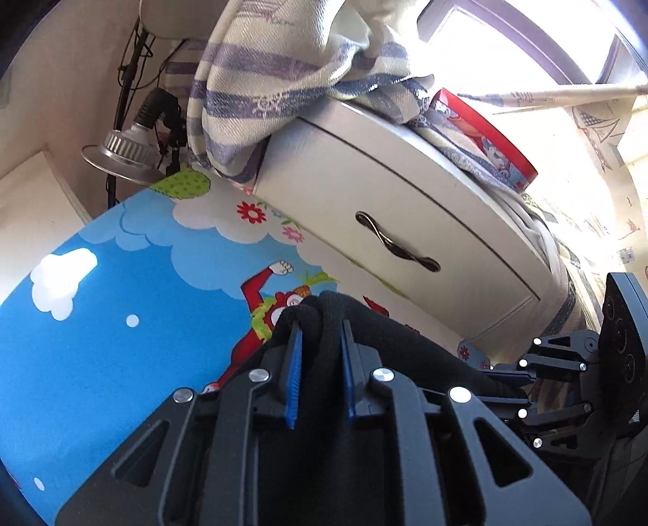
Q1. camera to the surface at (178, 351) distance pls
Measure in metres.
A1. approx. 0.174 m

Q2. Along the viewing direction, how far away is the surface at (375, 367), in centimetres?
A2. approx. 8.5 cm

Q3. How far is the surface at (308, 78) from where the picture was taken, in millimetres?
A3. approx. 204 mm

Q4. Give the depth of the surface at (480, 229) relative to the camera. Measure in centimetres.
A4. approx. 24.7 cm

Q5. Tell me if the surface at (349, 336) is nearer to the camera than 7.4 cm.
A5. no

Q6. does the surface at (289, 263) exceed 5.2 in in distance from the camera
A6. yes

